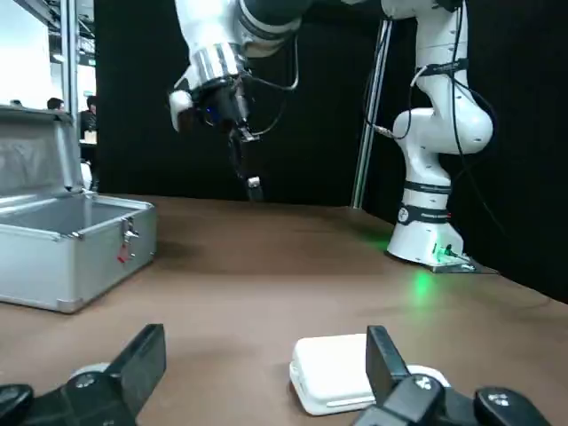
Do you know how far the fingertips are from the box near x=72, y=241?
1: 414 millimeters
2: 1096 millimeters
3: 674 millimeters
1
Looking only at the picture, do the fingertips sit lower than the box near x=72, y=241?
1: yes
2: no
1
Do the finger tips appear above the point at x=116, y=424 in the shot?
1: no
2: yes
2
